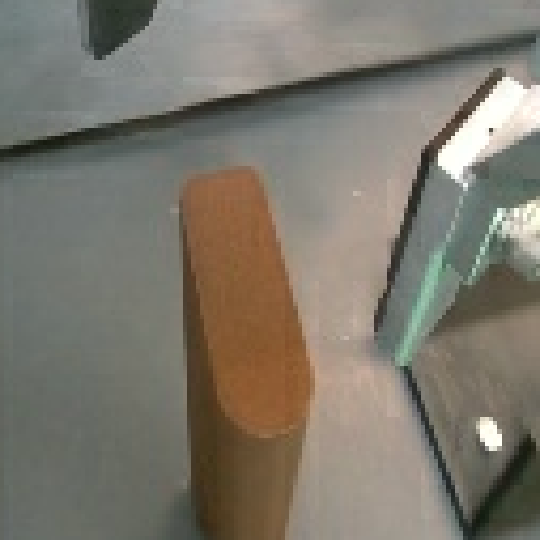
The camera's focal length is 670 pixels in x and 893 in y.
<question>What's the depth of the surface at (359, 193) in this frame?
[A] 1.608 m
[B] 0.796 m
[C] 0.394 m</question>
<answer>C</answer>
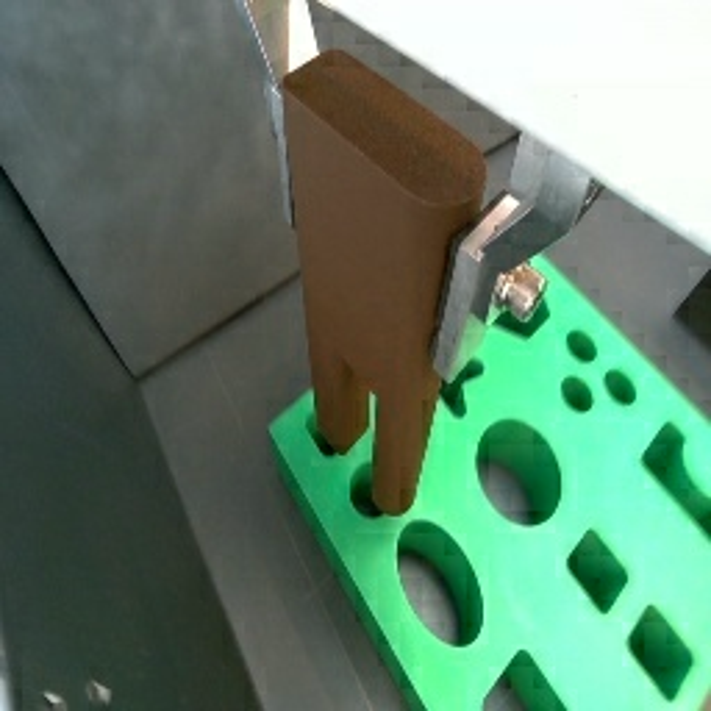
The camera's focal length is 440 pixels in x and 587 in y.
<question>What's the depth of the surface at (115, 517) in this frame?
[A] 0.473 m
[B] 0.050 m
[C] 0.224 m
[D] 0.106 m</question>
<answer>C</answer>
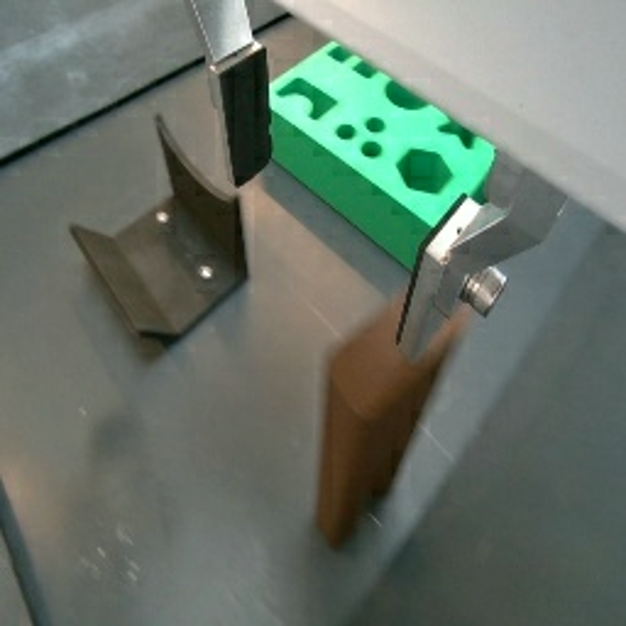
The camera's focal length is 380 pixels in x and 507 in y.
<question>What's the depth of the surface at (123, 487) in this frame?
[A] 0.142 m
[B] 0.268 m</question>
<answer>B</answer>
